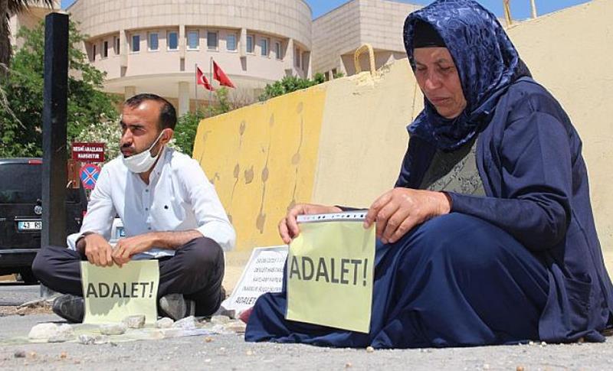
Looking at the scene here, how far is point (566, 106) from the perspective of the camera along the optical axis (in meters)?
5.41

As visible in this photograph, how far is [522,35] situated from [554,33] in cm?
31

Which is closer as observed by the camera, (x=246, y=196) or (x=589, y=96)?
(x=589, y=96)

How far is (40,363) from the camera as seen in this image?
2852 mm

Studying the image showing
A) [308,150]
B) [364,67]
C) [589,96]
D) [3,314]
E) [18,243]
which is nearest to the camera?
[589,96]

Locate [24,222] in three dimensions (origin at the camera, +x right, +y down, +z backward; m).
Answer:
(-3.84, 0.51, -11.85)

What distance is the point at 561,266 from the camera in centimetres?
288

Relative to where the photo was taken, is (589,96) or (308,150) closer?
(589,96)

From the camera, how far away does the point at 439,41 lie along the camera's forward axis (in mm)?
3041

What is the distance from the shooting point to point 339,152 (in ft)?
25.2

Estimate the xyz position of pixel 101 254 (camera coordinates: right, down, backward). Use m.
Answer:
(-1.02, 0.34, -4.31)

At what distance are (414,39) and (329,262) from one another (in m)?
0.87

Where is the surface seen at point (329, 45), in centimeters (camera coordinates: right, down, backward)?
(186, -1155, -7156)

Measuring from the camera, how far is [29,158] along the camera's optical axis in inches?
482

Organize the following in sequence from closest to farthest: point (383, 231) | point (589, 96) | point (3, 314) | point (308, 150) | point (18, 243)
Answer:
point (383, 231)
point (589, 96)
point (3, 314)
point (308, 150)
point (18, 243)

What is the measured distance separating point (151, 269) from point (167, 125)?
34.6 inches

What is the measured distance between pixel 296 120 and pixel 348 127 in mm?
927

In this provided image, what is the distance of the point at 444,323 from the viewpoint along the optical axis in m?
2.81

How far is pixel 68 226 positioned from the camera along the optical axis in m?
12.2

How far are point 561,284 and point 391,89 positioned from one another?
14.7 feet

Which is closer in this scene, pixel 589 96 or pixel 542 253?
pixel 542 253

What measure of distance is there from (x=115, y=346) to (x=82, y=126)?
33.6m

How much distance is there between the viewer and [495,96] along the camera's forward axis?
3010 mm
